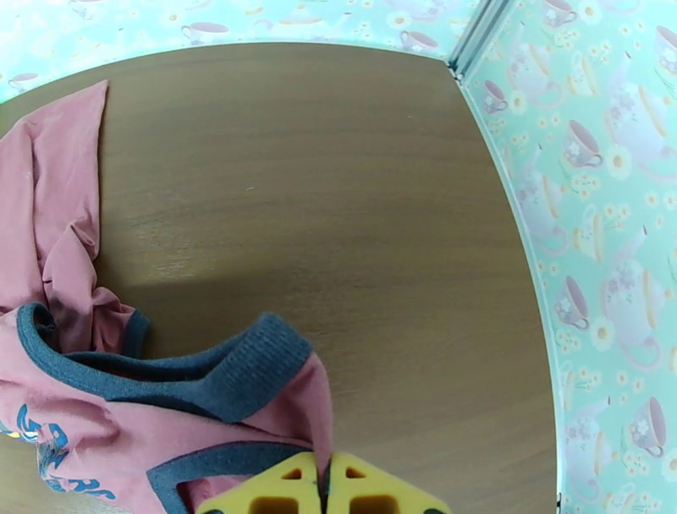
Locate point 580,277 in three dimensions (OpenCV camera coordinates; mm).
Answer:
(301, -5, 341)

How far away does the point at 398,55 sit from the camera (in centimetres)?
42.3

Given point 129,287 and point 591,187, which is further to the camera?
point 591,187

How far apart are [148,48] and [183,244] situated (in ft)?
1.140

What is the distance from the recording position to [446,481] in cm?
26.1

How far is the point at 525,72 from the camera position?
1.184 ft

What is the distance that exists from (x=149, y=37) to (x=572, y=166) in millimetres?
586

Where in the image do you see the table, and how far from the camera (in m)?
[338, 168], 0.336 m

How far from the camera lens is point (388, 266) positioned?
1.027ft

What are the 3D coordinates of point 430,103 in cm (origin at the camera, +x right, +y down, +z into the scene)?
(13.1, -22.8, 39.8)

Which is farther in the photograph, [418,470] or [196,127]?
[196,127]

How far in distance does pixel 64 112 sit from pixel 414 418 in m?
0.516

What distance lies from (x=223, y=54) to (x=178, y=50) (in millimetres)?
67

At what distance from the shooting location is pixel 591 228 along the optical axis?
0.317m

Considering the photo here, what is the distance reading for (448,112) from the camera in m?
0.399

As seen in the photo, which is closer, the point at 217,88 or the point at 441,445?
the point at 441,445

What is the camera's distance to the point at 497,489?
0.265m

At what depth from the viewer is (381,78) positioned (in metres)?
0.396
